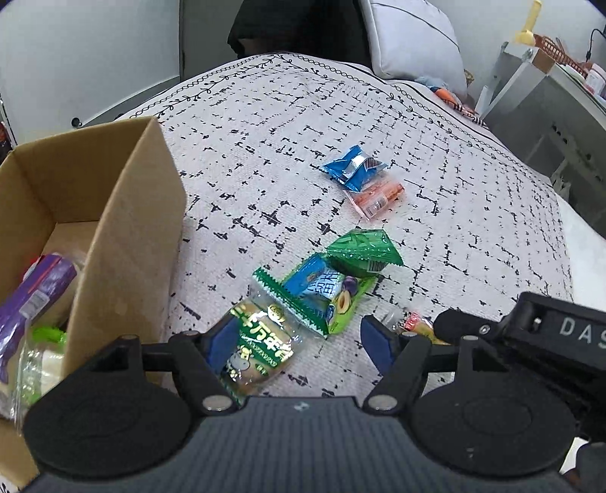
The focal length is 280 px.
If a marble started at the cardboard box at x=102, y=194 and rolled straight toward the right edge of the photo, would it cross the photo's centre line?
=> yes
With the camera held level facing north, which way from centre lies the cardboard box at x=102, y=194, east or west?
=> west
